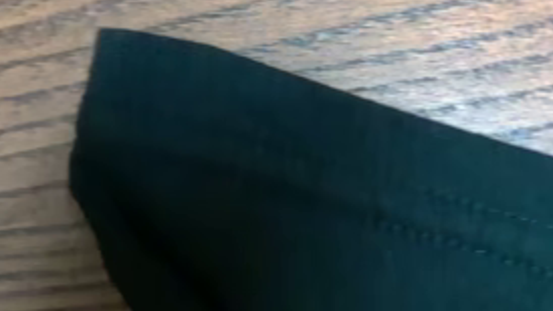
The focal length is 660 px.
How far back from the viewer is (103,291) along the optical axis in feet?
0.34

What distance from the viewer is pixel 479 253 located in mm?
109

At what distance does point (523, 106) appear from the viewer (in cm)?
11.2

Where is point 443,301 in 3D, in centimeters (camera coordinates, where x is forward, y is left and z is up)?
(10.7, -2.7, -2.4)

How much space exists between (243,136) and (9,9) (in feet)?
0.16

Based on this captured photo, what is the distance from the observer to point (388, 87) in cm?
11.2

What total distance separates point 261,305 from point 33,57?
0.06 metres

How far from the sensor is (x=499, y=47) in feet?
0.38

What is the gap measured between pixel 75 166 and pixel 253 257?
3.3cm

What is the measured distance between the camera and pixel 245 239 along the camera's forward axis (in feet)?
0.36

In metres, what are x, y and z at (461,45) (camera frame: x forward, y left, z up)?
(0.114, -0.031, 0.019)

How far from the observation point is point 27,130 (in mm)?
109

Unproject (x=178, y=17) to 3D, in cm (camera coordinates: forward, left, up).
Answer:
(11.5, 1.7, 2.4)

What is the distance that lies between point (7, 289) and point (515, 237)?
0.08m

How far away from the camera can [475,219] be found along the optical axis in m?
0.11

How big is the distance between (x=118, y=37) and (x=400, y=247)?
5.9cm

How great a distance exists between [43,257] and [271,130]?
4.3 centimetres

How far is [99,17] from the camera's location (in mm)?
114
